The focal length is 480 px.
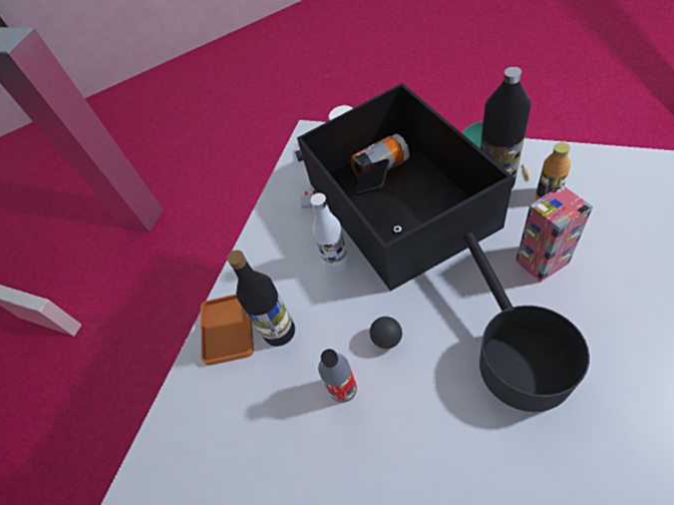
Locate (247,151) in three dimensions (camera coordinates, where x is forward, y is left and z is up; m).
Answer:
(2.799, 0.529, 0.592)

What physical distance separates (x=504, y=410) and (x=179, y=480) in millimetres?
635

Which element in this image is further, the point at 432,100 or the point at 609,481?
the point at 432,100

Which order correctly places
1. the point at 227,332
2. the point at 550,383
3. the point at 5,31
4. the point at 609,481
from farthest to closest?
the point at 5,31 → the point at 227,332 → the point at 550,383 → the point at 609,481

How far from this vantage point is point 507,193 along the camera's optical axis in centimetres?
103.0

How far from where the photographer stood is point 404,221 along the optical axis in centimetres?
118.5

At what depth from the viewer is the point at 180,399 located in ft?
3.335

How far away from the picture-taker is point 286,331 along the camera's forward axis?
102.0 cm

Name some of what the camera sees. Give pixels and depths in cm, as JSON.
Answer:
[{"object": "phone", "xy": [372, 177], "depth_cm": 113.1}, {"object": "bottle", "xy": [262, 302], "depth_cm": 89.9}]

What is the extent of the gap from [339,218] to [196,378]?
1.647ft

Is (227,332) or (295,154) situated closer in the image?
(227,332)

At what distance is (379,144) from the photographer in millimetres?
1236

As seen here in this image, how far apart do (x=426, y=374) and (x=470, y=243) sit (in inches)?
10.71

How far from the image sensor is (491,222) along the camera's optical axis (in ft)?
3.571

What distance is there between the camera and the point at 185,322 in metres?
2.206

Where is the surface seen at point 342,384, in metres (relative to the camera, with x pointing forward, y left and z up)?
(0.883, -0.009, -0.240)

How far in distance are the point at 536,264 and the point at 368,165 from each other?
17.37 inches

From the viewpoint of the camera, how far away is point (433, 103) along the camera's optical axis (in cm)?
276.1
